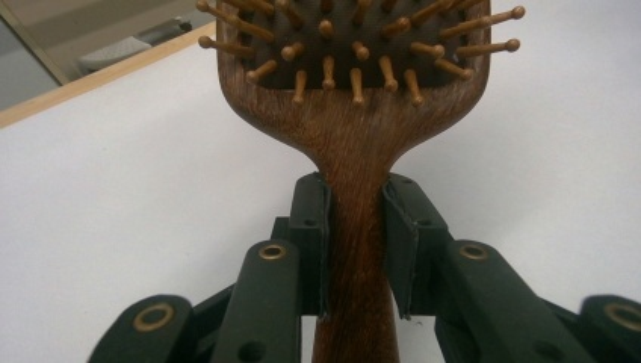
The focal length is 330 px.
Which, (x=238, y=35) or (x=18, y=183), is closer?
(x=238, y=35)

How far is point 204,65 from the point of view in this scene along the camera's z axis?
0.31 metres

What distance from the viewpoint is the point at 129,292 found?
164 millimetres

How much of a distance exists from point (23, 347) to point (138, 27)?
1331 millimetres

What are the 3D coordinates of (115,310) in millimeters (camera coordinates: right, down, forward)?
(-100, 64, 159)

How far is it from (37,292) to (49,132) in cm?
16.6

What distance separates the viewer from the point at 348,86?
7.8cm

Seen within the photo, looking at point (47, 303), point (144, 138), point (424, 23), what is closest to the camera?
point (424, 23)

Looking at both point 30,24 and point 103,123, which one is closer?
point 103,123

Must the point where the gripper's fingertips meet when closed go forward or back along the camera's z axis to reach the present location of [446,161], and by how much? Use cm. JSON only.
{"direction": "forward", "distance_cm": 7.6}

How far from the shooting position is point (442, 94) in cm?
8.0

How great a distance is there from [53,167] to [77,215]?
67 mm

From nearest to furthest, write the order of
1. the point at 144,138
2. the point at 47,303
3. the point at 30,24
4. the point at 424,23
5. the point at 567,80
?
the point at 424,23 → the point at 47,303 → the point at 567,80 → the point at 144,138 → the point at 30,24

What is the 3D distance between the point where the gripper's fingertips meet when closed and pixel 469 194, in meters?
0.09

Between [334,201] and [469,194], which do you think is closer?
[334,201]

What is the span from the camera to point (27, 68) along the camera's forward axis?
3.411ft

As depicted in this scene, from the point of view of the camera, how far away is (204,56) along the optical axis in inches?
12.84

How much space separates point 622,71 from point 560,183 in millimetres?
118

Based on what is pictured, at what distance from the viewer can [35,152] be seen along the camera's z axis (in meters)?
0.26

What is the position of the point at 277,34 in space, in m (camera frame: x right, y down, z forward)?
(-0.010, -0.035, 0.078)

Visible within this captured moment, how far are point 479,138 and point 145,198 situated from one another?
21.0cm

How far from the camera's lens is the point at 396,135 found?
0.265 feet

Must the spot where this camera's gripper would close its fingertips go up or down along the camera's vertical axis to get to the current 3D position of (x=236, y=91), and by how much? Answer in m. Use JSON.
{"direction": "up", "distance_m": 0.029}

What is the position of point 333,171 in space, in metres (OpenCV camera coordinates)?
(0.003, -0.002, 0.082)

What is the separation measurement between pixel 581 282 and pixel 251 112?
0.15 metres

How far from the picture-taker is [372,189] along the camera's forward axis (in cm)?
8.3

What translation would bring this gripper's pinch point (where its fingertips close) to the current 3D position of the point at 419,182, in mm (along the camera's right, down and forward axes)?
(45, -6, 70)
